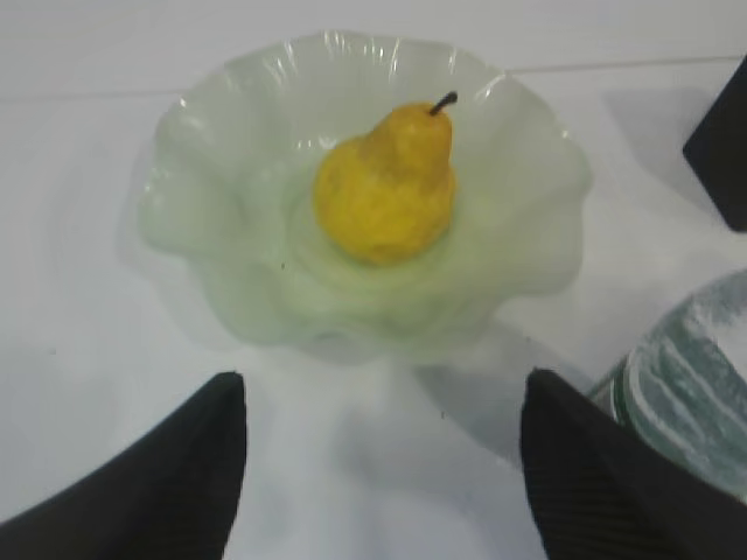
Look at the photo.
Scanning the image like a line of English text, which would you come to first, the pear or the bottle at (678, 390)?

The pear

In a camera coordinate system whose z axis points into the scene, would the pear sit at a higher z than the bottle at (678, 390)?

Yes

Trimming the picture strip by strip from its top, does the pear survive longer than the bottle at (678, 390)?

No

Of the statements the pear is nearer or the bottle at (678, 390) is nearer, regarding closeness to the lens, which one holds?

The bottle is nearer

If tape were laid horizontally from the left edge of the picture, which would it reach using less tape, the bottle at (678, 390) or the pear?

The pear

